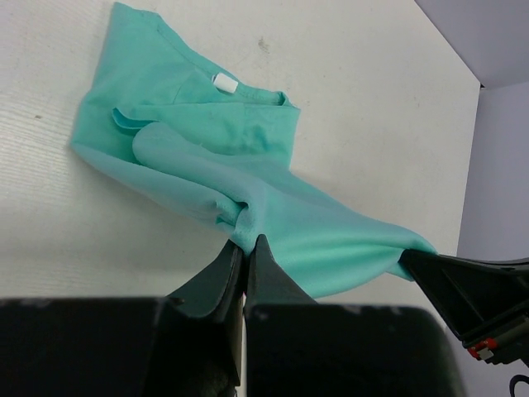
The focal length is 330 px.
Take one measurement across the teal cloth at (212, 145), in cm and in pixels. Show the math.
Actual size ~ 30.9 cm
Endpoints: (96, 72), (397, 261)
Size in the image = sqrt((397 - 96)**2 + (261 - 72)**2) = 355 px
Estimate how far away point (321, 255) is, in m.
0.218
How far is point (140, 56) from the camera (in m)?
0.301
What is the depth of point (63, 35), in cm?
26.5
